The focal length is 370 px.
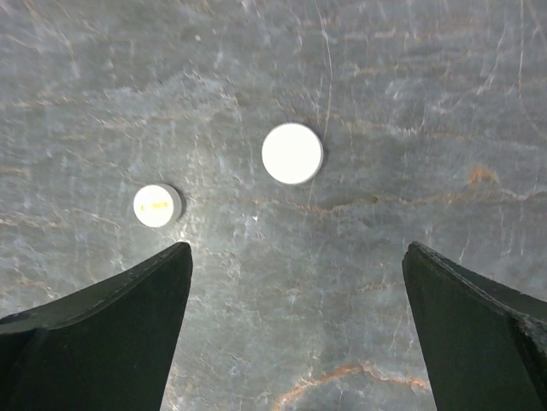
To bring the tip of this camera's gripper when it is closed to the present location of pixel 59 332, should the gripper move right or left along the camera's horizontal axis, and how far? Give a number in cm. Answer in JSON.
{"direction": "left", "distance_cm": 4.9}

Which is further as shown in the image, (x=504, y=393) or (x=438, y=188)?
(x=438, y=188)

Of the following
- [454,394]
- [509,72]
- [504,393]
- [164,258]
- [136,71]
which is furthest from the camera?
[136,71]

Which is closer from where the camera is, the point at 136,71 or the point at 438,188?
the point at 438,188

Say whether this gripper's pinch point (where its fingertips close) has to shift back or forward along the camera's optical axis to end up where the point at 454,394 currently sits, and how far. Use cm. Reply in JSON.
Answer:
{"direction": "back", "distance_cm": 5.2}

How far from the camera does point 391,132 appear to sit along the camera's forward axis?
238 millimetres

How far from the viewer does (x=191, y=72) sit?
10.12 inches

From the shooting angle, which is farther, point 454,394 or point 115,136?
point 115,136

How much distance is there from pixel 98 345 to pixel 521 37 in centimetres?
27.4

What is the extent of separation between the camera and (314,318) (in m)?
0.256

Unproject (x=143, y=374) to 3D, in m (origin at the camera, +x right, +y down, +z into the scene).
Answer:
(-0.036, 0.047, 0.106)

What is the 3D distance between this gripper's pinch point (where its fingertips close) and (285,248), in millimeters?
107

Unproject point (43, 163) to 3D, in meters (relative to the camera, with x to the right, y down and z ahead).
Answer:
(-0.167, -0.031, 0.281)

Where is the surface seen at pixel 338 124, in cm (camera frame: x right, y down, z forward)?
(4.3, -5.4, 24.3)

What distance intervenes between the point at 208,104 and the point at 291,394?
0.695 feet

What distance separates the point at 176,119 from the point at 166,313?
0.561ft

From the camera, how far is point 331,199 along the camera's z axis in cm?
24.8

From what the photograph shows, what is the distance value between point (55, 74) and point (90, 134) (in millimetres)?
49

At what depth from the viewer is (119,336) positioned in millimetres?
93

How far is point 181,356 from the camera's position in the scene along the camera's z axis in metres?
0.275

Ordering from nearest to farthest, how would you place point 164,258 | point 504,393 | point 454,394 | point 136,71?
point 504,393, point 454,394, point 164,258, point 136,71

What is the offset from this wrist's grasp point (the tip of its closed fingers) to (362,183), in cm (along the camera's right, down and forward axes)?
(5.0, -3.2, 9.4)

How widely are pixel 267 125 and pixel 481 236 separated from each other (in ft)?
0.527

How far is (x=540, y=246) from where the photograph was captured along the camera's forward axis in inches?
8.95

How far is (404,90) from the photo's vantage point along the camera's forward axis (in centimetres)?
23.4

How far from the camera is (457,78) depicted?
0.228m

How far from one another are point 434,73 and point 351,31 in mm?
60
